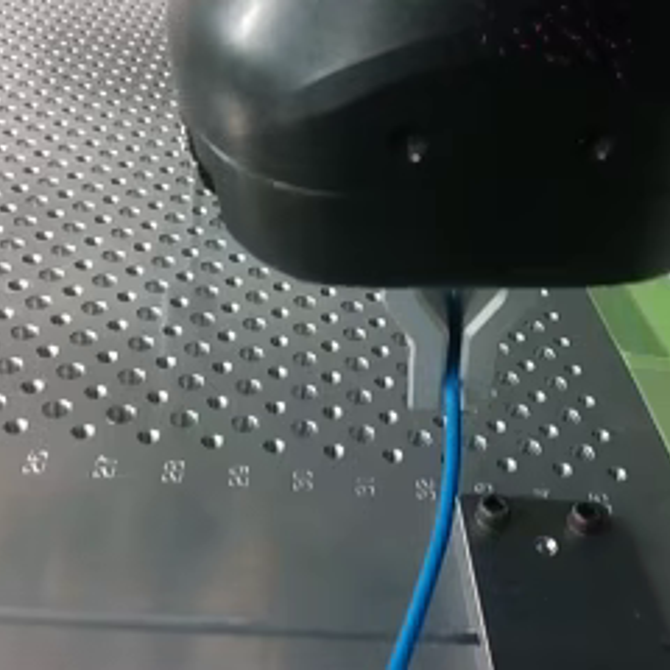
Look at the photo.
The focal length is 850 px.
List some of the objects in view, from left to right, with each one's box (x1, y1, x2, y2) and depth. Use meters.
1. black screw: [475, 494, 511, 530], 0.257 m
2. black screw: [567, 502, 609, 536], 0.268 m

